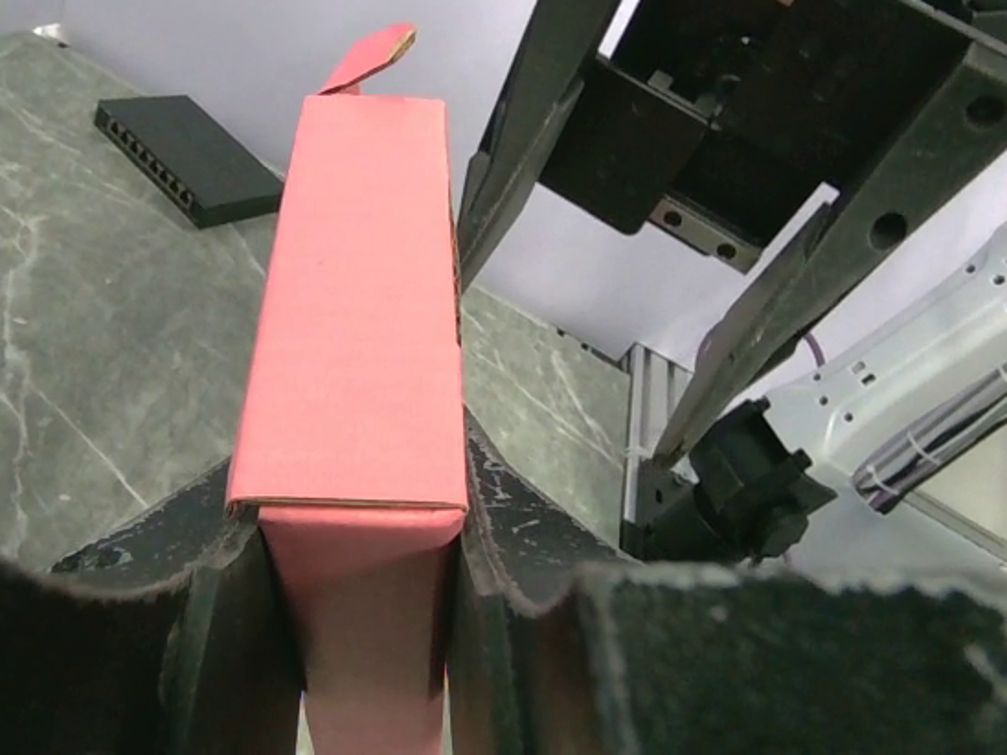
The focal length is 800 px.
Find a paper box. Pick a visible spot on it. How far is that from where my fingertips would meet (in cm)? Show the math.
Where the fingertips would meet: at (382, 412), depth ~ 14.9 cm
Paper box: at (350, 456), depth ~ 8.5 cm
Ahead = object depth - fingertip depth = 8.5 - 14.9 = -6.4 cm
Right of the fingertips ~ -0.1 cm
Down from the fingertips ~ -0.3 cm
Straight-line distance = sqrt(ahead**2 + right**2 + down**2) = sqrt((-6.4)**2 + (-0.1)**2 + (-0.3)**2) = 6.4 cm
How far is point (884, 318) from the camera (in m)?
0.776
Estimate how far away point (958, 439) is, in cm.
73.6
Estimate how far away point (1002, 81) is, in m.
0.177
